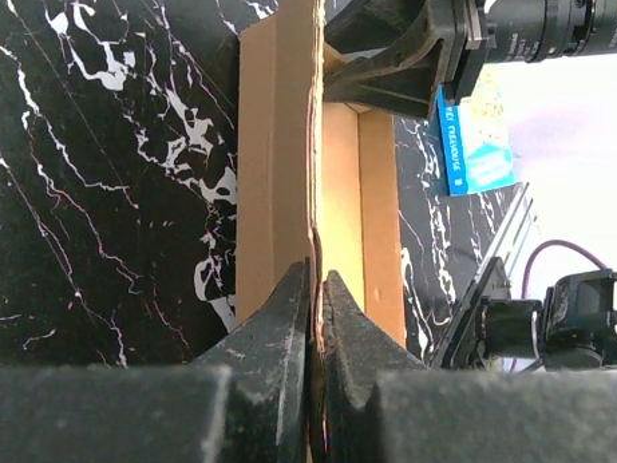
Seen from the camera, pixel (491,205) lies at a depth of 26 inches.
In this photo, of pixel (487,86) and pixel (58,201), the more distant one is pixel (487,86).
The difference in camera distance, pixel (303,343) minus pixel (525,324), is -17 inches.
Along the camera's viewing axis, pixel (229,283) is 11 inches out.
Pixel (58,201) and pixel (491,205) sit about 22 inches from each other.
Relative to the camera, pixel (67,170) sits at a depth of 9 inches.
